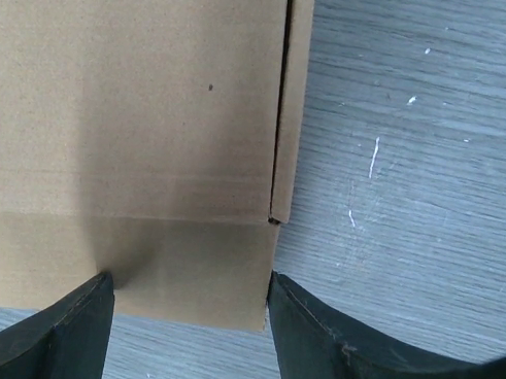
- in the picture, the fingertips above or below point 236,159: Below.
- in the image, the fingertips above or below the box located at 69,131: Below.
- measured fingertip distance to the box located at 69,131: 6.6 cm.
